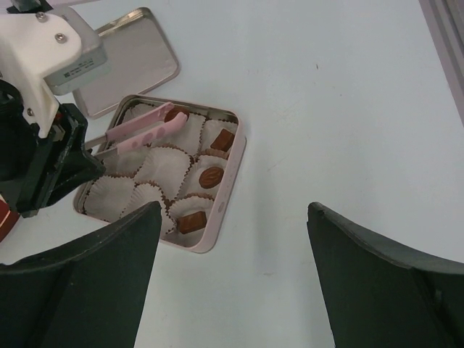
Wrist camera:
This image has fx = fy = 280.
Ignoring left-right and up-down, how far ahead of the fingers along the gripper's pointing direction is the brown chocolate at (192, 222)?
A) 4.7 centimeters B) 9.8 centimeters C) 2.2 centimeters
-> B)
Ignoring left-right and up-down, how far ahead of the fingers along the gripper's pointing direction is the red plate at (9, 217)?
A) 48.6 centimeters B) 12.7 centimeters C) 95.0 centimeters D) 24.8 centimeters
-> B)
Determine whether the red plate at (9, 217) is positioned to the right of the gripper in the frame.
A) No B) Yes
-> A)
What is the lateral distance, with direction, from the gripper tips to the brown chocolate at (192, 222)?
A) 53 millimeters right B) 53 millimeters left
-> B)
